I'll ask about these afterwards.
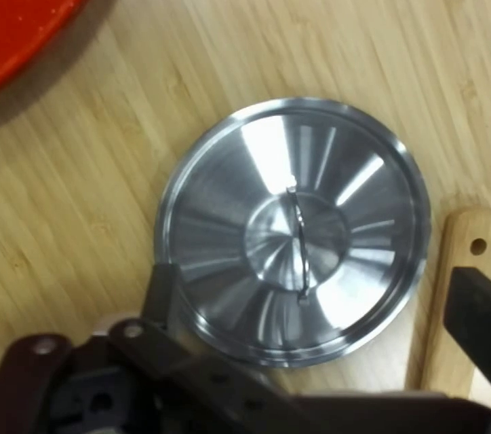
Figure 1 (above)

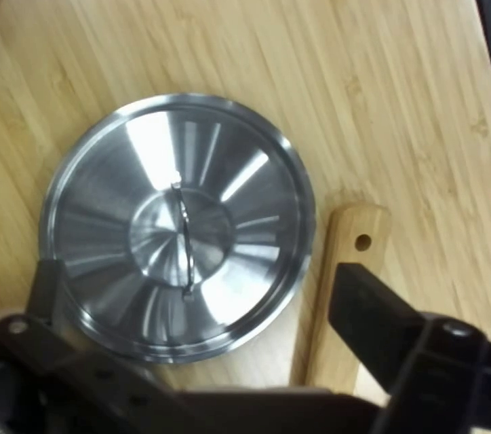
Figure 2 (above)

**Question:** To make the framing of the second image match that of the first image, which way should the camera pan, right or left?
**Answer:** Left

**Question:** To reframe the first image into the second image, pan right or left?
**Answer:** Right

